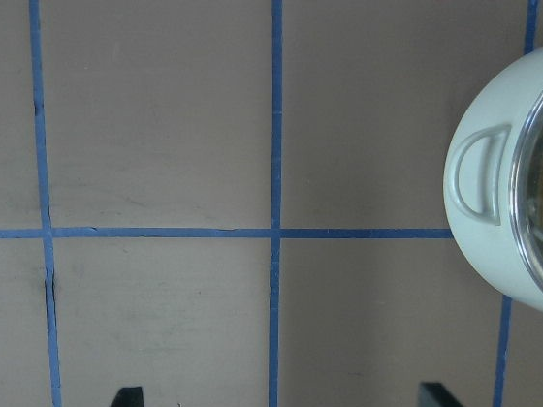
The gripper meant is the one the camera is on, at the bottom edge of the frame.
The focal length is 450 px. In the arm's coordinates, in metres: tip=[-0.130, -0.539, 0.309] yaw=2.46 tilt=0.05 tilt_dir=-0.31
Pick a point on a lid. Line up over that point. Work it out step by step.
Lid: pixel (528, 189)
Spot straight below the gripper: (268, 252)
Error right in the image ~ 0.181 m
Error up in the image ~ 0.067 m
Image right, in the arm's axes = (cos(yaw), sin(yaw)) = (cos(2.46), sin(2.46)) = (-0.777, 0.630)
Image up, in the arm's axes = (-sin(yaw), cos(yaw)) = (-0.630, -0.777)
Move = error right * image right + error up * image up = 0.181 * (-0.777, 0.630) + 0.067 * (-0.630, -0.777) = (-0.183, 0.062) m
New position = tip + move = (-0.130, -0.539) + (-0.183, 0.062) = (-0.313, -0.477) m
Length of the move = sqrt((-0.183)**2 + 0.062**2) = 0.193 m
Lined up already (within 0.02 m)? 0.193 >= 0.02, so no
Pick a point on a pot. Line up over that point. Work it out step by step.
Pot: pixel (496, 169)
Spot straight below the gripper: (268, 252)
Error right in the image ~ 0.164 m
Error up in the image ~ 0.082 m
Image right, in the arm's axes = (cos(yaw), sin(yaw)) = (cos(2.46), sin(2.46)) = (-0.777, 0.630)
Image up, in the arm's axes = (-sin(yaw), cos(yaw)) = (-0.630, -0.777)
Move = error right * image right + error up * image up = 0.164 * (-0.777, 0.630) + 0.082 * (-0.630, -0.777) = (-0.179, 0.040) m
New position = tip + move = (-0.130, -0.539) + (-0.179, 0.040) = (-0.309, -0.499) m
Length of the move = sqrt((-0.179)**2 + 0.040**2) = 0.183 m
Lined up already (within 0.02 m)? 0.183 >= 0.02, so no
